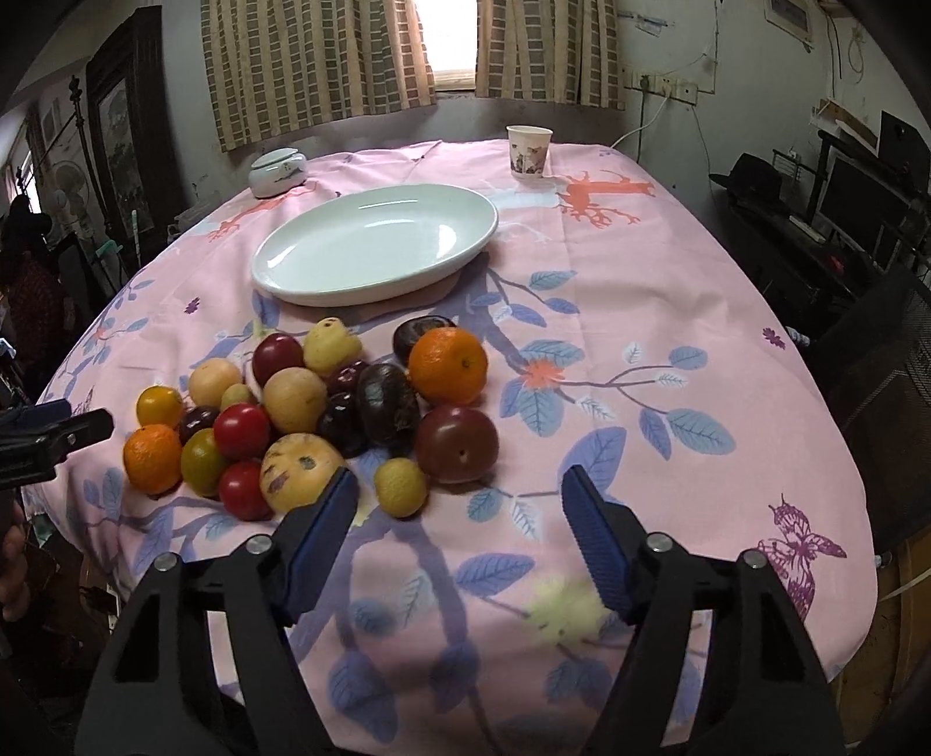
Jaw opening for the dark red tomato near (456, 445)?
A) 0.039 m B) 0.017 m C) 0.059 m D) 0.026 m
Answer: A)
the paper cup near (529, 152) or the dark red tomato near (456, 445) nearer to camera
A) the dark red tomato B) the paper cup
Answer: A)
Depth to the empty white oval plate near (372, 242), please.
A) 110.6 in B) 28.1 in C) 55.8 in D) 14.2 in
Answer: D)
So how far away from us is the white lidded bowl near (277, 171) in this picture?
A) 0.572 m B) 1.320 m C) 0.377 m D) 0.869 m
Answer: A)
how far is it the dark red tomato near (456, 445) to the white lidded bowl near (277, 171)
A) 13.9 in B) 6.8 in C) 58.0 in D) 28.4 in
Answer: D)
